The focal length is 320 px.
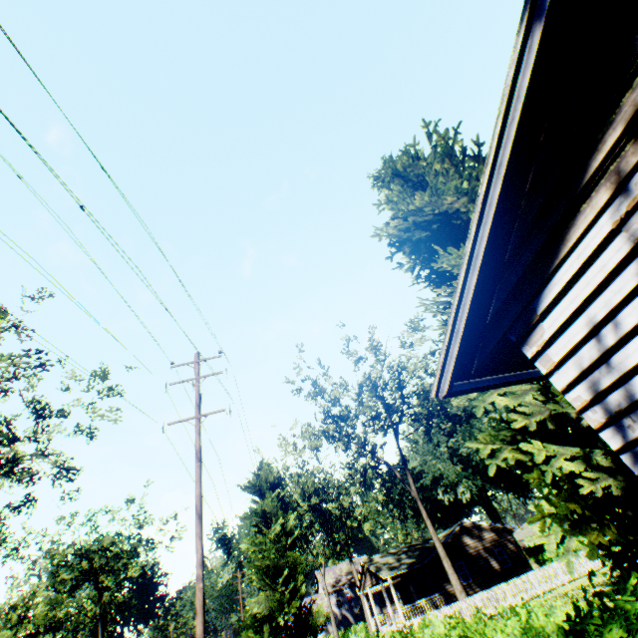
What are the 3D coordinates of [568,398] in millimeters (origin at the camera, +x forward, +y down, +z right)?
(3514, 873, 2751)

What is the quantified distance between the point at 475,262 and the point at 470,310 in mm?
621

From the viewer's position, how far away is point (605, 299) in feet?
10.2

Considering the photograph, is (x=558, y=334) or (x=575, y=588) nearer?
(x=558, y=334)

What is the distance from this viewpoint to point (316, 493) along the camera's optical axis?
1880 inches

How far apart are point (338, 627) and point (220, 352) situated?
223 feet

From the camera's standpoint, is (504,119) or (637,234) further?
(504,119)

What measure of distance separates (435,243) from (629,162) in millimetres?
11085

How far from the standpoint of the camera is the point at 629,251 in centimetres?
289

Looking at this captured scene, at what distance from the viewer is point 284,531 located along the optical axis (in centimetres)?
2819

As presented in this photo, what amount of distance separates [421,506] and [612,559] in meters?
22.6

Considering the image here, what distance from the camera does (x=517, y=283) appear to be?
3.99 m

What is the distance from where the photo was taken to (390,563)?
106ft

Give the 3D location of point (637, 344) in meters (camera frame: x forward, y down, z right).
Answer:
(2.89, 0.23, 2.89)

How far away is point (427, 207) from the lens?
42.3 feet

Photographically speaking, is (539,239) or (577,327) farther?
(539,239)

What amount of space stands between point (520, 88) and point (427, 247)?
10.8 m

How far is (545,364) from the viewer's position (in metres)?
3.73

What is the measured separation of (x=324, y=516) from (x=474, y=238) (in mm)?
59052

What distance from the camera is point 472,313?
4.19 m

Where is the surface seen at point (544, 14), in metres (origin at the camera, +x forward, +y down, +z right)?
(2.93, -2.80, 2.07)

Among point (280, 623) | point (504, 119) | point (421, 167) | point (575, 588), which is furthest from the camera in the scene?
point (280, 623)

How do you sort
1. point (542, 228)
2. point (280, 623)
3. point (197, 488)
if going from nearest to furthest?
1. point (542, 228)
2. point (197, 488)
3. point (280, 623)
